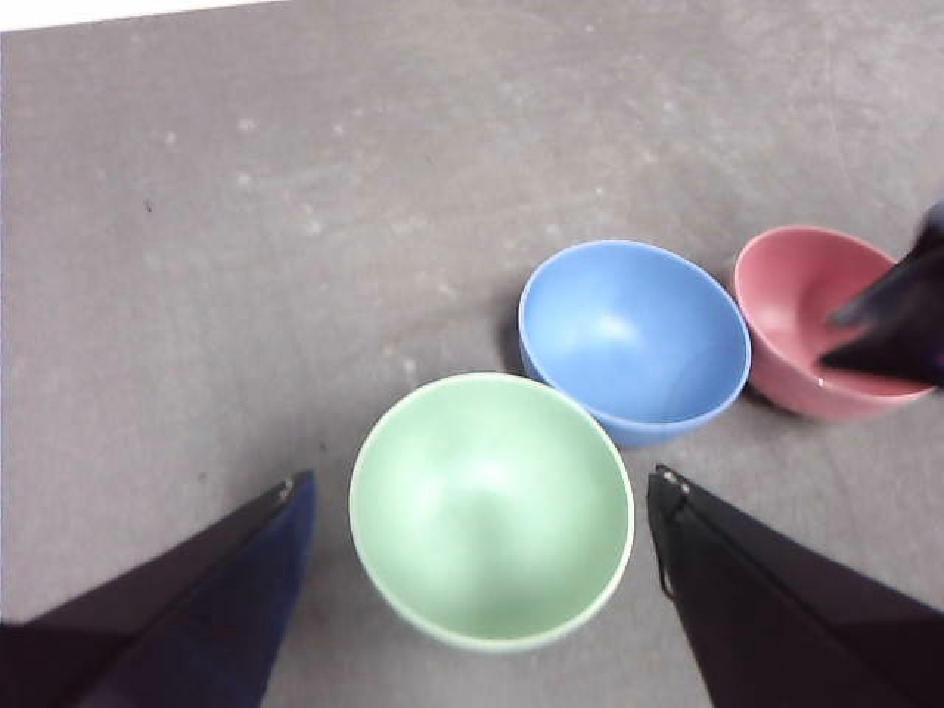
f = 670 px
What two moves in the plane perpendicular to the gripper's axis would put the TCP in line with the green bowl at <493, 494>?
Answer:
6mm right; 156mm down.
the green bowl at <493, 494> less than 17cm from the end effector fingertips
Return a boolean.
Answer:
False
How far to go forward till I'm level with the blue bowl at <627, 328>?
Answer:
353mm.
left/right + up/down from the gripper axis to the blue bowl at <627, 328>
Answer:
106mm right; 82mm down.
